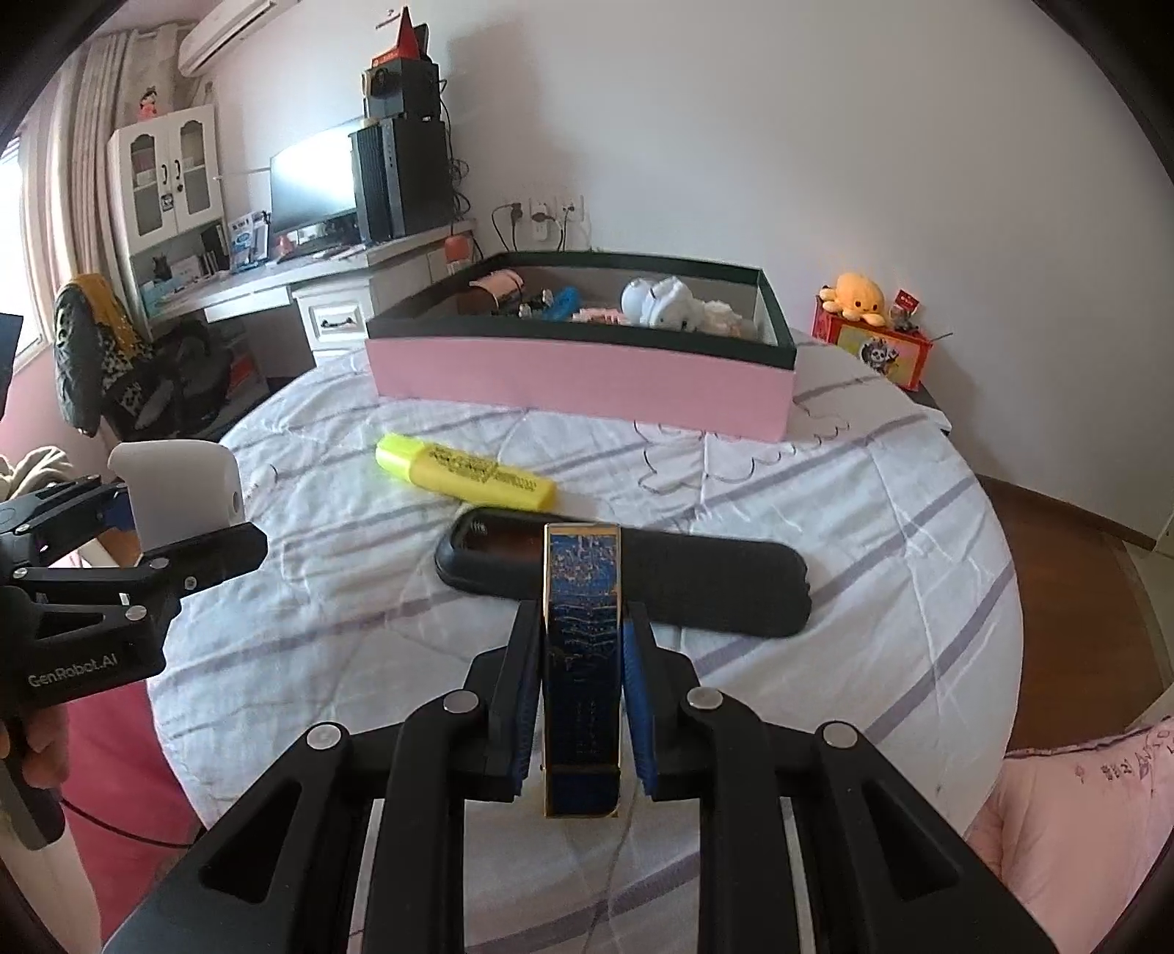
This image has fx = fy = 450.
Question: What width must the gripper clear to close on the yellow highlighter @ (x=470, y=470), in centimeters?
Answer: 2.3 cm.

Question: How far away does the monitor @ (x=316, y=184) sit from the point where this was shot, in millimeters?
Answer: 1072 mm.

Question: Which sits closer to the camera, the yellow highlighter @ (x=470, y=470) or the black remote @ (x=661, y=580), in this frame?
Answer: The black remote.

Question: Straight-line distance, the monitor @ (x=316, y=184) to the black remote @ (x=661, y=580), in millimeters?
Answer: 1719 mm.

